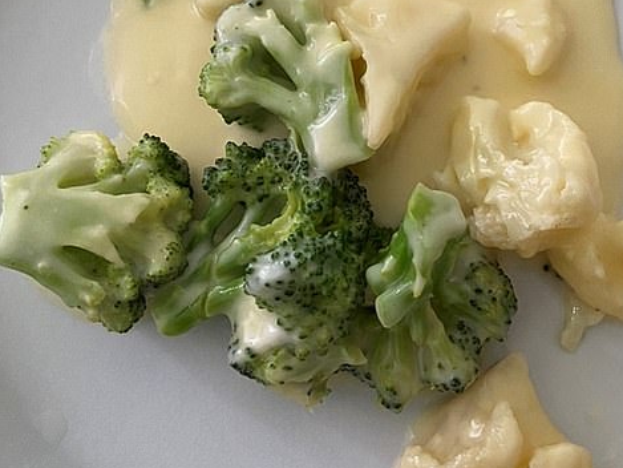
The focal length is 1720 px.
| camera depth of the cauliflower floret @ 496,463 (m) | 0.436 |
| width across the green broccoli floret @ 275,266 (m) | 0.056 |
